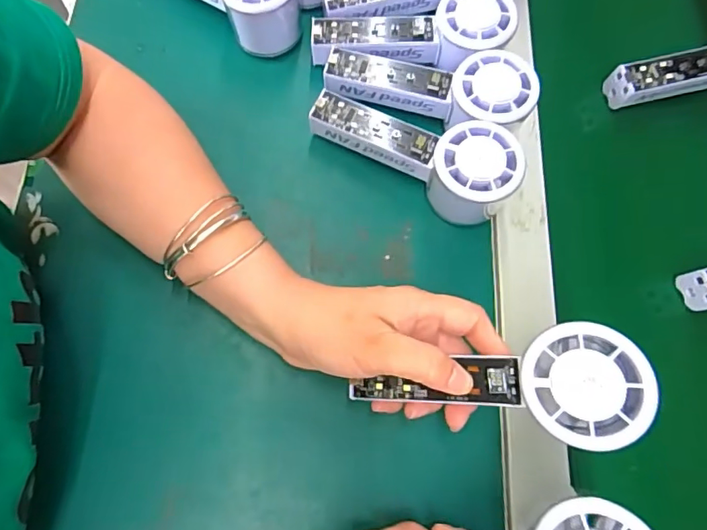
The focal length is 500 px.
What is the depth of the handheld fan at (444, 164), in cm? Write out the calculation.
Endpoints: (310, 130), (524, 172)
True span ≈ 15.8 cm
Span in the image = √((524 − 310)² + (172 − 130)²) = 218 px
Distance = focal length × true span / span in the image = 500 × 15.8 / 218 = 36.2 cm
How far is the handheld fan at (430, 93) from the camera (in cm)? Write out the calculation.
Endpoints: (324, 86), (540, 90)
True span ≈ 16.2 cm
Span in the image = √((540 − 324)² + (90 − 86)²) = 216 px
Distance = focal length × true span / span in the image = 500 × 16.2 / 216 = 37.5 cm
